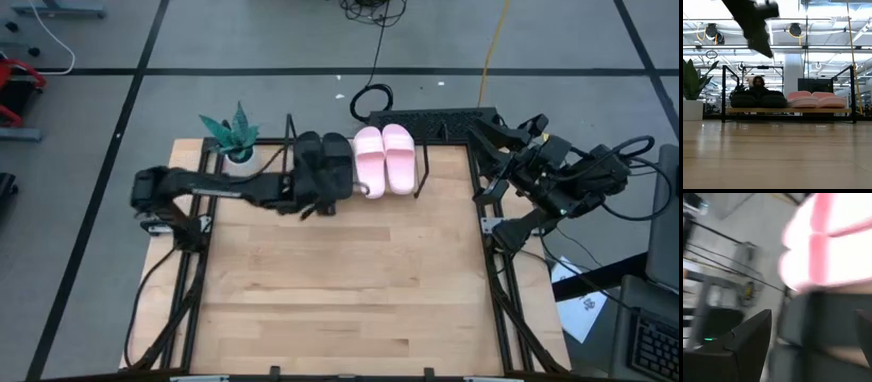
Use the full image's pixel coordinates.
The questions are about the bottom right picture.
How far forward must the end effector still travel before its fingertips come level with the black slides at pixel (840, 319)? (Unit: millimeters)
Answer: 116 mm ahead.
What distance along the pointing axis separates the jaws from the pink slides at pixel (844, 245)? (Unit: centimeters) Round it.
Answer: That'd be 18 cm.
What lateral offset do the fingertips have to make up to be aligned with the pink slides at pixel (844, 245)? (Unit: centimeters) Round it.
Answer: 6 cm right.
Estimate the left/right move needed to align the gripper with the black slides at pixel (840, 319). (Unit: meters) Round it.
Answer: From here, 0.05 m right.
